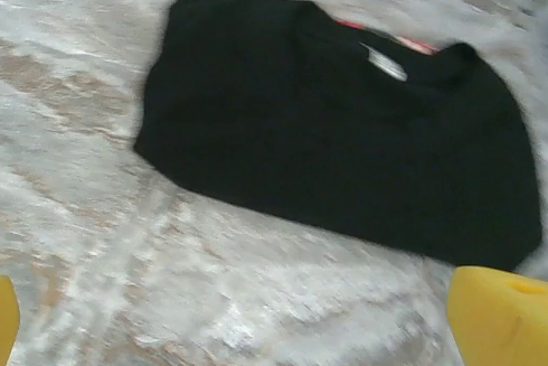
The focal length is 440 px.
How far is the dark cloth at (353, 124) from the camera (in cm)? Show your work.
True span ≈ 28.1 cm
Edge pixels: (150, 70), (535, 174)
Apparent span = √((535 - 150)² + (174 - 70)²) = 399 px
Distance = focal length × true span / apparent span = 440 × 28.1 / 399 = 31.0 cm
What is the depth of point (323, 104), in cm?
30.0
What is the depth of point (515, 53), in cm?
41.4
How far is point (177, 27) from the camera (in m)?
0.313
